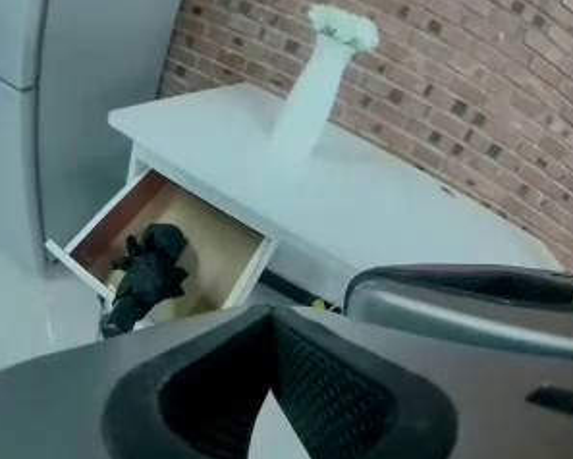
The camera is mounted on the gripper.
the point at 168,43 depth estimate: 79.7 centimetres.
the point at 381,128 vs the point at 112,317 depth delta: 55.6 centimetres.
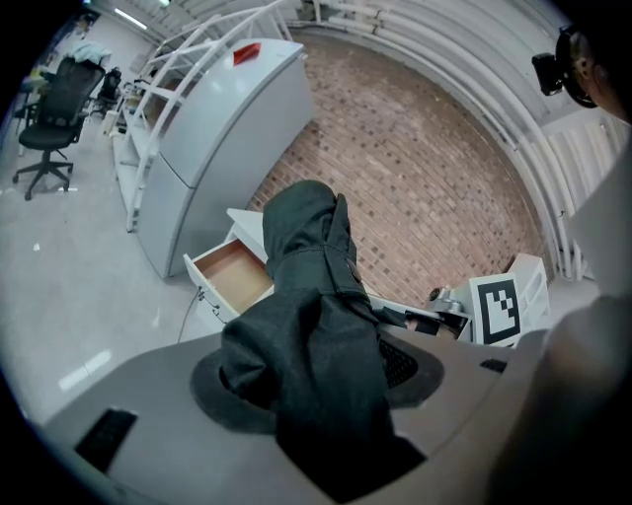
the point at 429,305 depth estimate: 14.3 centimetres.
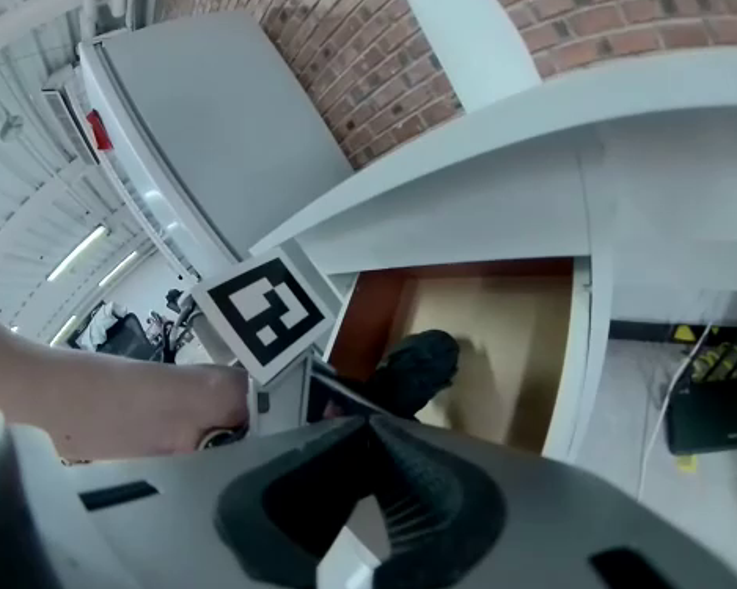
the point at 384,123 depth estimate: 64.3 centimetres.
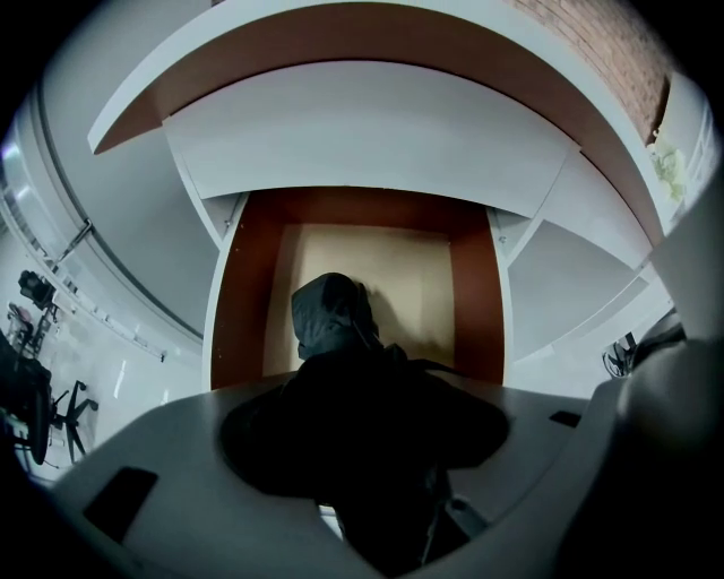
the point at 475,373 depth estimate: 16.6 centimetres.
